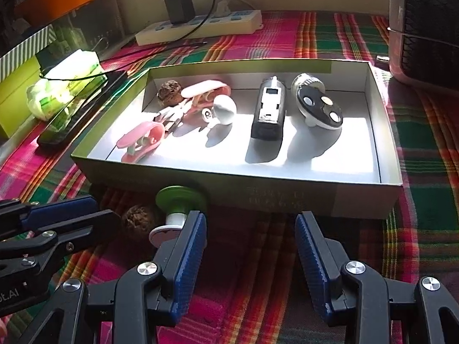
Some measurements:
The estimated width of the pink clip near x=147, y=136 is 1 inch.
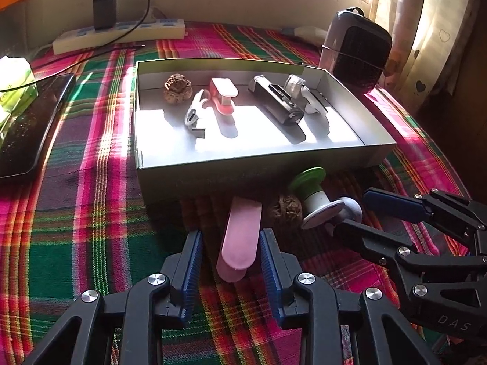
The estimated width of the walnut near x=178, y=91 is 1 inch.
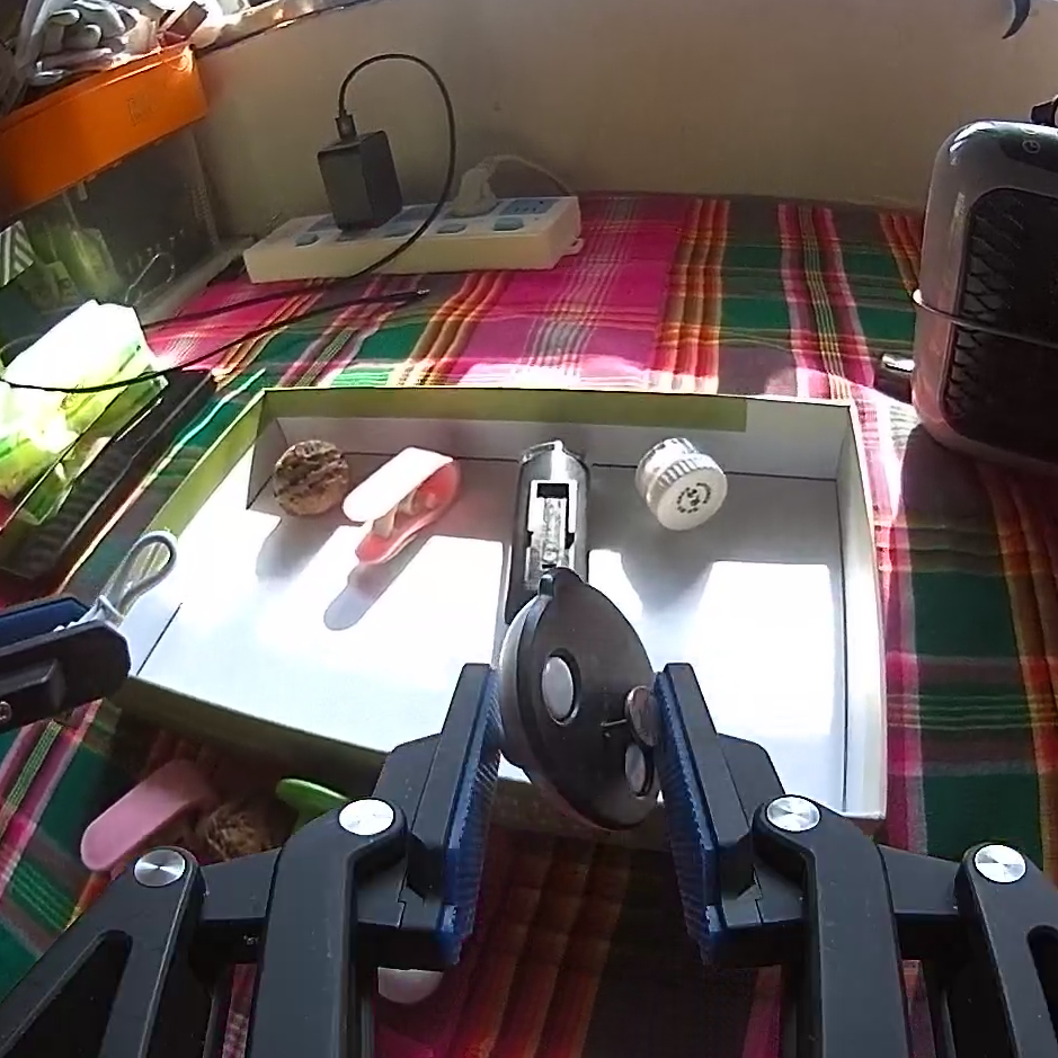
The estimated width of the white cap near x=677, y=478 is 1 inch.
